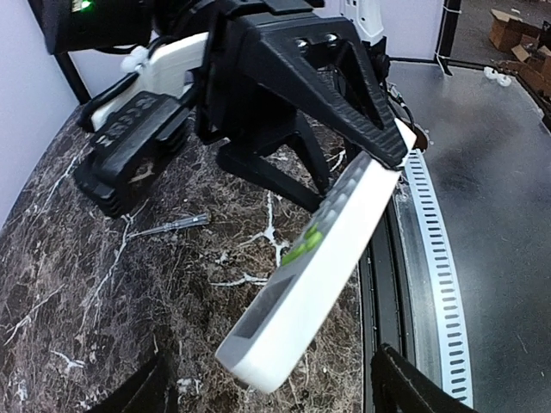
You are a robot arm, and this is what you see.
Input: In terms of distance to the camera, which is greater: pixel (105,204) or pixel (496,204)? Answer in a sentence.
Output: It's pixel (496,204).
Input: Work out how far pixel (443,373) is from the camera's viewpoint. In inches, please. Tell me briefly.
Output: Close to 9.7 inches.
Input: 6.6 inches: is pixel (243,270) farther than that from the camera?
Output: Yes.
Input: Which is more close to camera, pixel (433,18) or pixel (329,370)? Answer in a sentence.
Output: The nearer one is pixel (329,370).
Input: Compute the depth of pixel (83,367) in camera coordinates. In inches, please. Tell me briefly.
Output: Around 11.5 inches.
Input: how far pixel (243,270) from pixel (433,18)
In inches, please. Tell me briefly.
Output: Just about 27.1 inches.
